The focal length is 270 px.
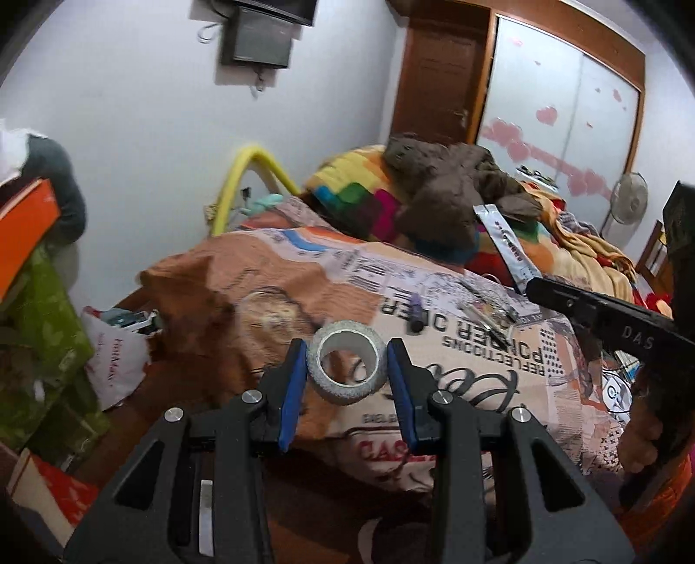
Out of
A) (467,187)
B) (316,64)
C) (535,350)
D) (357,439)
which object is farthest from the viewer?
(316,64)

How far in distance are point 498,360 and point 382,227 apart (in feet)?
1.629

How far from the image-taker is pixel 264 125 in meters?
1.195

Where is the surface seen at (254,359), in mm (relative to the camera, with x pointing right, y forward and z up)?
(-128, 336, -109)

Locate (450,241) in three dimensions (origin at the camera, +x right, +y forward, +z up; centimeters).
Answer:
(23.6, 58.1, 8.8)

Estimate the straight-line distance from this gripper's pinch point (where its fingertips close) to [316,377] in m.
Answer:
0.025

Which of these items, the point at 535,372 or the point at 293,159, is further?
the point at 293,159

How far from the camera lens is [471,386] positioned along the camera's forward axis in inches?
13.15

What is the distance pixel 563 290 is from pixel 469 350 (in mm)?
284

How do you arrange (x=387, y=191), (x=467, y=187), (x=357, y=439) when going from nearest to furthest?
(x=357, y=439) < (x=467, y=187) < (x=387, y=191)

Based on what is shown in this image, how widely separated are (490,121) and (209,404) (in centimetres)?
249.5

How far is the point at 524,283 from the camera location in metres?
0.161

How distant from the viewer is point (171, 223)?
950mm

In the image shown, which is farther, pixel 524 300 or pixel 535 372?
pixel 524 300

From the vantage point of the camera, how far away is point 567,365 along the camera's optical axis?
0.363 m

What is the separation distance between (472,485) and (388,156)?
919mm

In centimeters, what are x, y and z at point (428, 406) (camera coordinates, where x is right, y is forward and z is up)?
(2.5, 7.4, -4.0)

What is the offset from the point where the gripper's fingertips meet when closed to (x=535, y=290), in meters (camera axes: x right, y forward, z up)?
(0.129, 0.020, 0.027)

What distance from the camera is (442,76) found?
2.039 m

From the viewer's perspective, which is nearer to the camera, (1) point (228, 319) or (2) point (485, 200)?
(1) point (228, 319)

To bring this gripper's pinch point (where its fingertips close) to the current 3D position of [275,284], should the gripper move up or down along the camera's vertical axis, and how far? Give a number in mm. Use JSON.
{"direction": "up", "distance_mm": 27}

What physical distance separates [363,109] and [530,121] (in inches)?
58.38

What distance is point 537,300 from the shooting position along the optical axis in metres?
0.150

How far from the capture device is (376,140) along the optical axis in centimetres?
266.2

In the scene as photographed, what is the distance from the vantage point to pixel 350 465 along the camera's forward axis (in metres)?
0.337

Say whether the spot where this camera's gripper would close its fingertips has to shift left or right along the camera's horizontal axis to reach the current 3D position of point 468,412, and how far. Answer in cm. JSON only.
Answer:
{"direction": "right", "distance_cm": 3.6}

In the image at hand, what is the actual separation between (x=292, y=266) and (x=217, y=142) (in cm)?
93.3
